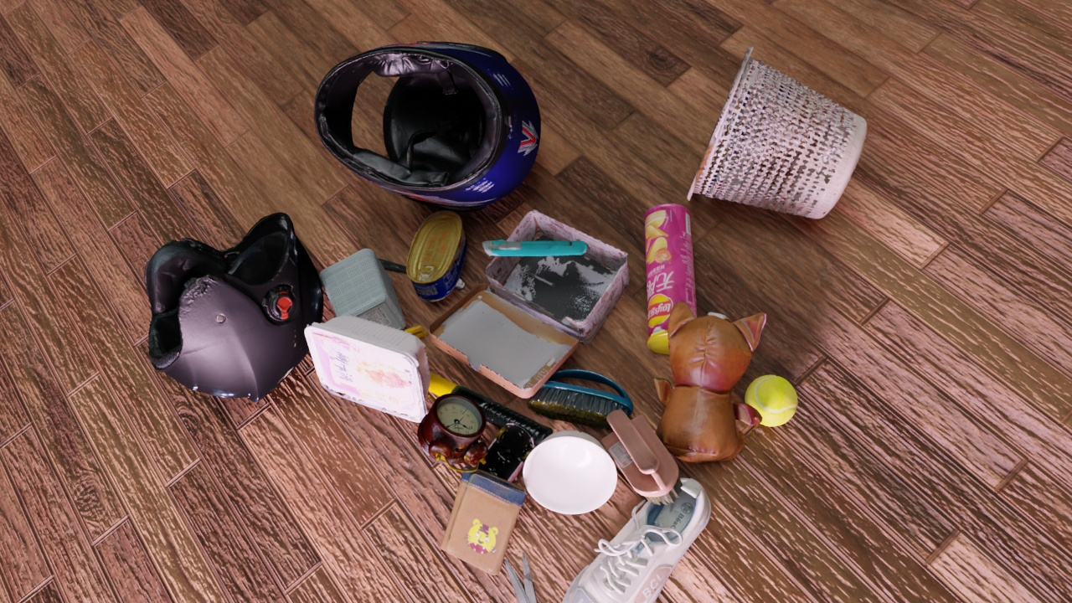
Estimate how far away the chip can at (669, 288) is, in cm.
108.9
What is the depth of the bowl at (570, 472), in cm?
98.9
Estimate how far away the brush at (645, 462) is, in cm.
93.0
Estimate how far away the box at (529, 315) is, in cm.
108.6
